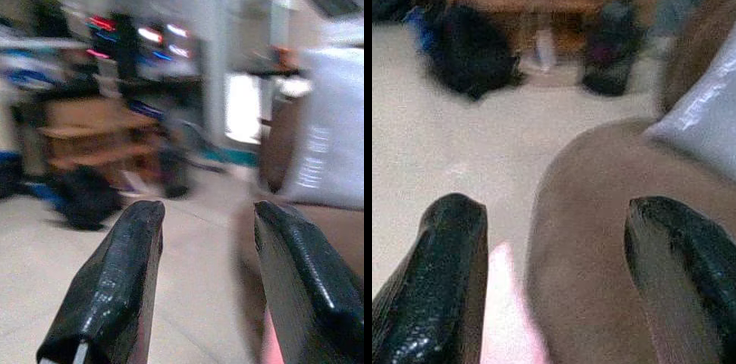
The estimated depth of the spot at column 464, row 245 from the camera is 7cm.
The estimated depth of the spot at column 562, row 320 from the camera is 47cm.
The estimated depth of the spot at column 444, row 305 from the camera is 6cm.
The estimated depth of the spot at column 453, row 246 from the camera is 7cm.
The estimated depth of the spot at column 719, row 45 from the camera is 71cm.
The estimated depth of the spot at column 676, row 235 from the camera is 8cm.
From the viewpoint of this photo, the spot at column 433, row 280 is 6cm away.
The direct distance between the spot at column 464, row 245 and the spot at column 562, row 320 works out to 42cm.
